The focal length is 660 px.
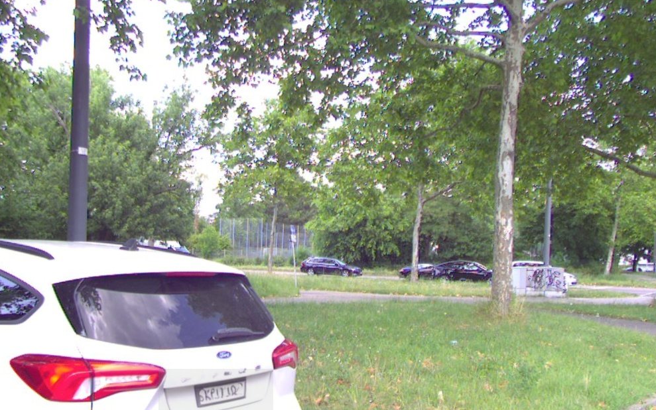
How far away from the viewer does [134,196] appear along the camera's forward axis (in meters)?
25.3

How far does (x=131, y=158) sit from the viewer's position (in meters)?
25.2

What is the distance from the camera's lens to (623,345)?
1052cm

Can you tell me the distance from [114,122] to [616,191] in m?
48.0

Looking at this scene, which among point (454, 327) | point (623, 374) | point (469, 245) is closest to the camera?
point (623, 374)

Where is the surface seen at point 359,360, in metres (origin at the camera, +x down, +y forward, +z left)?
(1.81, 7.98, -0.36)

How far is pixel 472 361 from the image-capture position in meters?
7.93

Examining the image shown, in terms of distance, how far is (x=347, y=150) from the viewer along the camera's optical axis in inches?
1462

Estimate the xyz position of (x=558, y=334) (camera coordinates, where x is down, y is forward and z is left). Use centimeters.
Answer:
(205, 1132, -372)

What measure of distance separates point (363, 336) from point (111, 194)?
16526 millimetres

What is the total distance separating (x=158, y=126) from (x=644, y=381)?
2363cm

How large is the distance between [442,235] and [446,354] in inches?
2389

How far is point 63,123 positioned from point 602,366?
78.5 feet

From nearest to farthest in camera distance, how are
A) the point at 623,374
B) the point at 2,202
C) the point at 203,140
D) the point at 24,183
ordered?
the point at 623,374
the point at 2,202
the point at 24,183
the point at 203,140

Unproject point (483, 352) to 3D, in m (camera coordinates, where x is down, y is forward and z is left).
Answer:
(1.87, 8.88, -2.00)

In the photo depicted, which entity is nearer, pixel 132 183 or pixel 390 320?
pixel 390 320

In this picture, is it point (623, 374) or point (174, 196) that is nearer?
point (623, 374)

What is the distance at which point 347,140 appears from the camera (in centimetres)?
3998

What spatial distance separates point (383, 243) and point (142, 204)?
4166 centimetres

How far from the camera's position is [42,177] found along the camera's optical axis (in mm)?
24723

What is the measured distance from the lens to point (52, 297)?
2.80 metres

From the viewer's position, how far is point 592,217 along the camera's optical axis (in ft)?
224

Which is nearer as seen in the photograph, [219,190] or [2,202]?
[2,202]
